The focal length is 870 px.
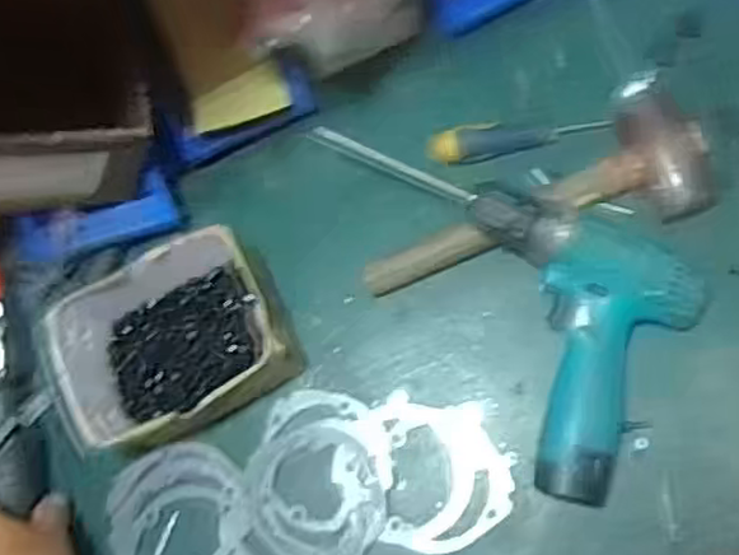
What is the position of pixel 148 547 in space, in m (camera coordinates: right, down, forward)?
(-0.166, 0.205, 0.689)

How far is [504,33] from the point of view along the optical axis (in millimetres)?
698

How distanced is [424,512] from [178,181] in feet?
1.087

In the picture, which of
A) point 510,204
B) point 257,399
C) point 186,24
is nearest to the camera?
point 510,204

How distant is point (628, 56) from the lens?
707mm

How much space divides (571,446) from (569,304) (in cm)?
10.3

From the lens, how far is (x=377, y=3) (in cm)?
60.2

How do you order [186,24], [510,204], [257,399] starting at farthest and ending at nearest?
[186,24], [257,399], [510,204]

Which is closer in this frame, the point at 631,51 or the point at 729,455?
the point at 729,455

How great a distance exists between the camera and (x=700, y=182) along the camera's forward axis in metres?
0.644

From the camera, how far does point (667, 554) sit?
0.626 metres

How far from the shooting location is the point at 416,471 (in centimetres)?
66.3

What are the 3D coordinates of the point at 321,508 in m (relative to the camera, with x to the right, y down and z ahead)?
(-0.034, 0.173, 0.669)

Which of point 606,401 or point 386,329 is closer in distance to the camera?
point 606,401

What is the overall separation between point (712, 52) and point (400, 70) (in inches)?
10.28

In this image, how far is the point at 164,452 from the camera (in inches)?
28.10

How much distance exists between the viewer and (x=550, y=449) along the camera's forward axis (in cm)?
63.2

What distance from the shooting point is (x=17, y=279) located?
728 mm

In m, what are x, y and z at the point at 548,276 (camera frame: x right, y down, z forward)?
(0.133, -0.001, 0.631)

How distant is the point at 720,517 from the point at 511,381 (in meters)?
0.181

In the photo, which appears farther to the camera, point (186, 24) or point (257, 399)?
point (186, 24)

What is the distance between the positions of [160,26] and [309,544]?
1.447 feet

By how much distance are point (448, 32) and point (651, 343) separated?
0.963 feet
